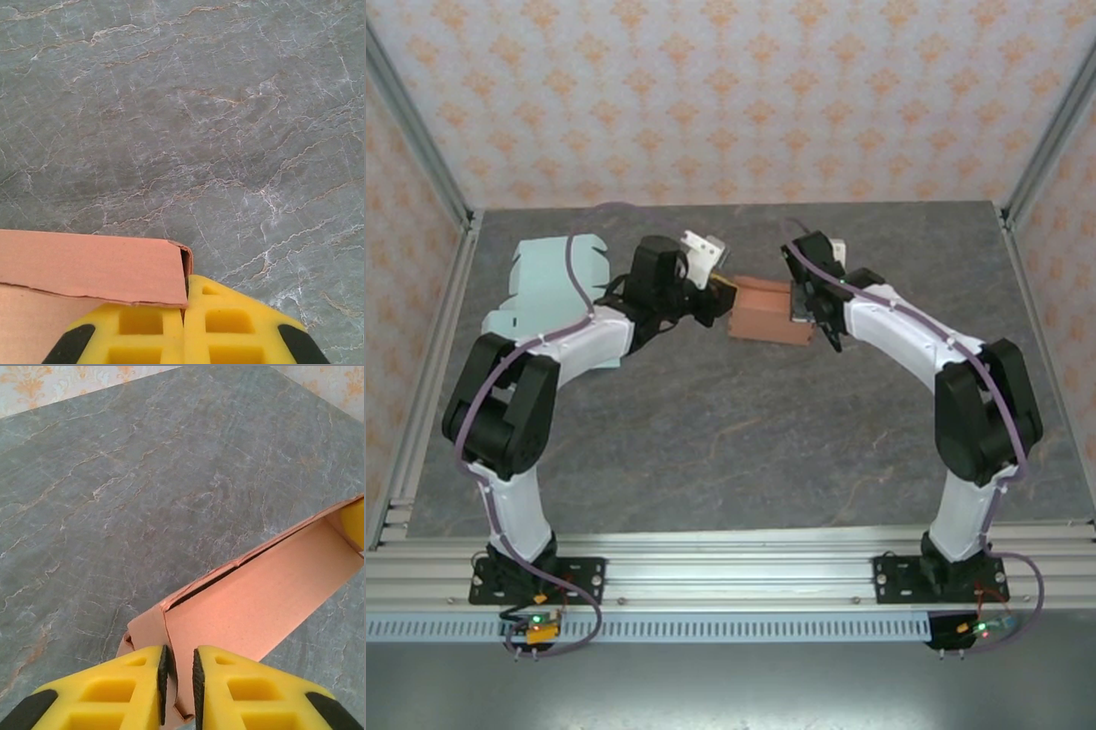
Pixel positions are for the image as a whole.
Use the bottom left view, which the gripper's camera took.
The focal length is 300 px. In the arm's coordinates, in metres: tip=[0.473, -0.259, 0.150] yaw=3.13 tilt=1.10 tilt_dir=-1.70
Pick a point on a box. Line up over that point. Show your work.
Box: at (256, 597)
Spot straight below the gripper: (178, 661)
Gap right in the image ≈ 0.042 m
Gap up in the image ≈ 0.037 m
Image right, in the arm's axes = (cos(yaw), sin(yaw)) = (cos(3.13), sin(3.13)) = (-1.000, 0.012)
Image up, in the arm's axes = (-sin(yaw), cos(yaw)) = (-0.012, -1.000)
Move = gap right × image right + gap up × image up = 0.042 × (-1.000, 0.012) + 0.037 × (-0.012, -1.000) = (-0.042, -0.036) m
Goal = tip + move = (0.473, -0.259) + (-0.042, -0.036) = (0.431, -0.295) m
Distance to move = √((-0.042)² + (-0.036)²) = 0.055 m
Lined up already (within 0.02 m)? 0.055 ≥ 0.02, so no
